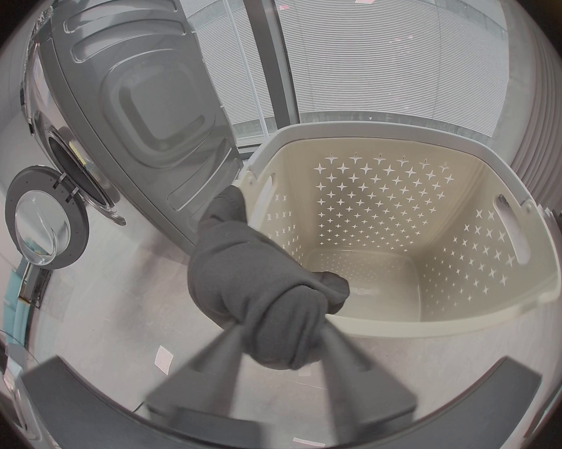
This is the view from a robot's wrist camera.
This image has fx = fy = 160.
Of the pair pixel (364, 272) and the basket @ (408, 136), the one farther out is pixel (364, 272).
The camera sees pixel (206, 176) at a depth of 41.4 centimetres.
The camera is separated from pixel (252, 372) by 30.2 centimetres.
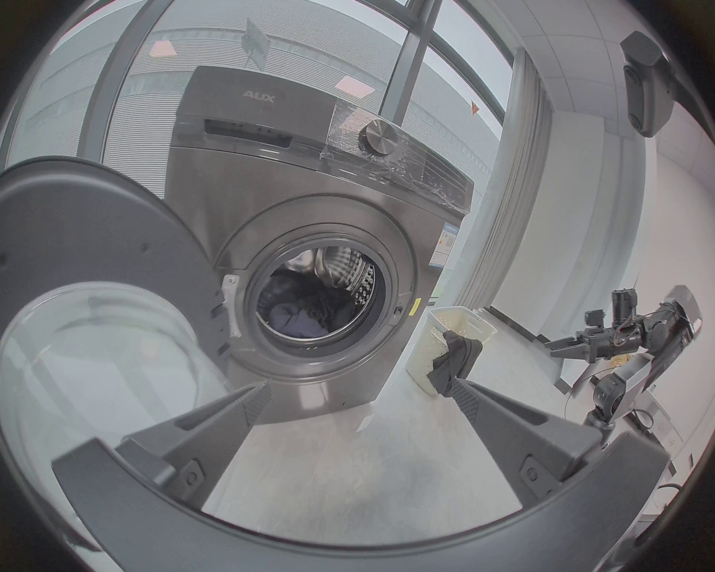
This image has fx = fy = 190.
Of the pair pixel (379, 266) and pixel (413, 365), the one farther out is pixel (413, 365).
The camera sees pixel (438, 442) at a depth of 58.7 centimetres.
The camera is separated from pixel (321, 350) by 48.7 centimetres.
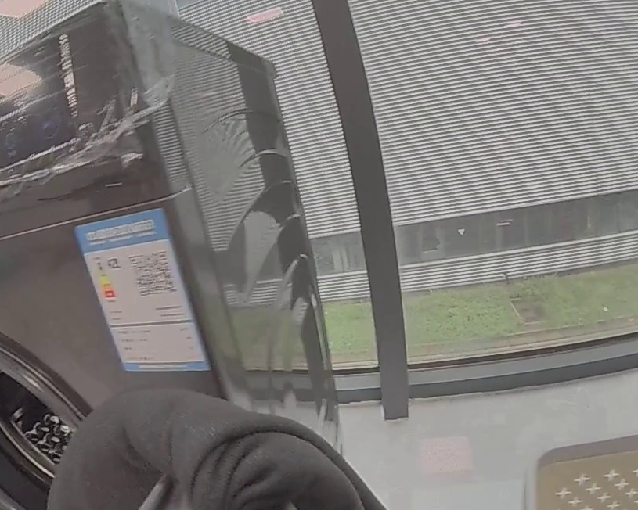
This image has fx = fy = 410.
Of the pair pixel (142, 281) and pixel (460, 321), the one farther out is pixel (460, 321).
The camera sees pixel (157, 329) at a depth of 24.3 centimetres.
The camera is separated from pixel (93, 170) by 20.6 centimetres.
